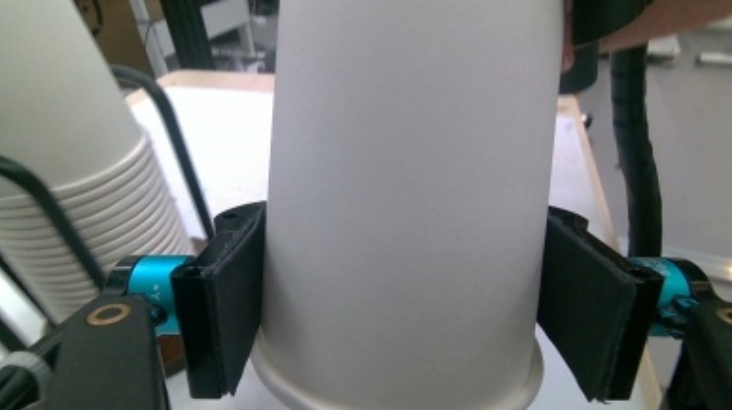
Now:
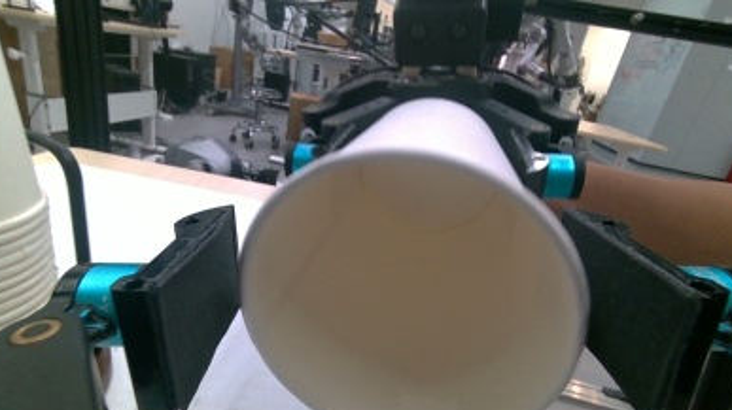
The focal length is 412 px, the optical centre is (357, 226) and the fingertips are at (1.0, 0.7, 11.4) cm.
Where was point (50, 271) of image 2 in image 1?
[167, 203]
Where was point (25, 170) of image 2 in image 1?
[122, 111]
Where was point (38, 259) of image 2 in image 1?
[155, 194]
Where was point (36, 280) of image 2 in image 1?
[158, 214]
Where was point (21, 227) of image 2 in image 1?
[132, 167]
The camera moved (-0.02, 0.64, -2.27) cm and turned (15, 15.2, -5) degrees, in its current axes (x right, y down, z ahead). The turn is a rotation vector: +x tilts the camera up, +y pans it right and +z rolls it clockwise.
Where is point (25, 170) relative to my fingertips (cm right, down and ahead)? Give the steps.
Match in image 1: (122, 111)
Lens distortion: small
Corrected for the turn = (122, 111) rotated by (-15, -15.2, 5) degrees = (-26, 182)
Parallax in x = -26 − 25 = -51 px
Pixels from centre = -26 − 357 = -383 px
Depth = (focal length × move right − pixels from centre × move ahead) / parallax = (412 × (-0.02) − (-383) × (-2.27)) / (-51) = (-8.24 − 869.41) / (-51) = -877.65 / (-51) = 17.2 cm
Right of the camera ≈ -14.0 cm
Down from the camera ≈ -2.4 cm
Offset = (right, down, depth) − fingertips = (-14.0, -2.4, 17.2) − (1.0, 0.7, 11.4) = (-15.0, -3.1, 5.8) cm
Between the fingers? no
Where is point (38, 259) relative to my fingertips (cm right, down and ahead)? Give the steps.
Match in image 1: (155, 194)
Lens distortion: small
Corrected for the turn = (155, 194) rotated by (-15, -15.2, 5) degrees = (-9, 281)
Parallax in x = -9 − 38 = -47 px
Pixels from centre = -9 − 357 = -366 px
Depth = (focal length × move right − pixels from centre × move ahead) / parallax = (412 × (-0.02) − (-366) × (-2.27)) / (-47) = (-8.24 − 830.82) / (-47) = -839.06 / (-47) = 17.9 cm
Right of the camera ≈ -14.0 cm
Down from the camera ≈ 1.5 cm
Offset = (right, down, depth) − fingertips = (-14.0, 1.5, 17.9) − (1.0, 0.7, 11.4) = (-15.0, 0.8, 6.5) cm
Between the fingers? no
